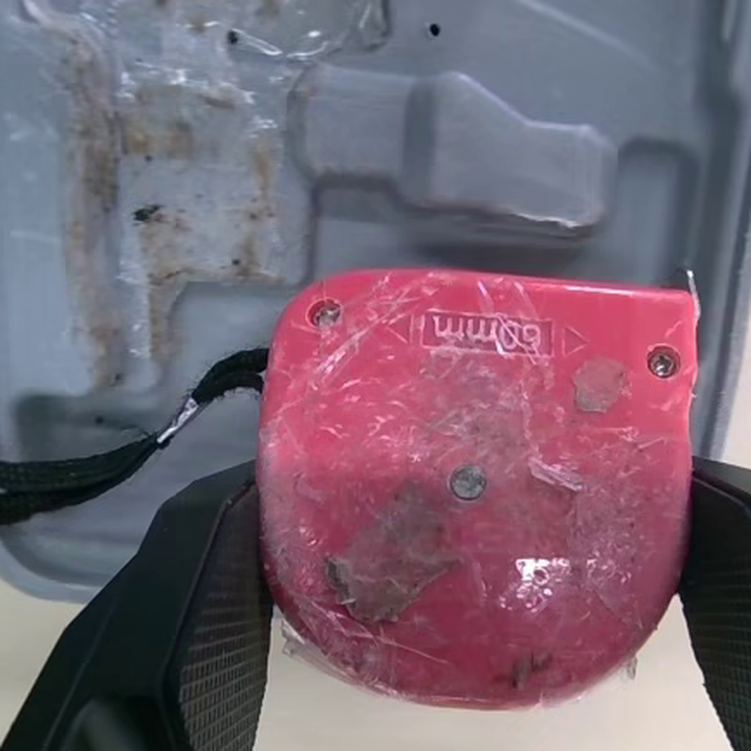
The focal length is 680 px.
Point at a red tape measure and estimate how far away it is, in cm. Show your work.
Location: (477, 517)
Opposite edges: (257, 476), (687, 503)
Span in pixels = √((687 − 257)² + (503 − 476)²) = 431 px
Physical span ≈ 5.5 cm
Depth = focal length × physical span / span in pixels = 680 × 5.5 / 431 = 8.7 cm
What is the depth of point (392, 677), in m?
0.080
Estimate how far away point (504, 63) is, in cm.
10.6
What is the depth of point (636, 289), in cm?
9.3
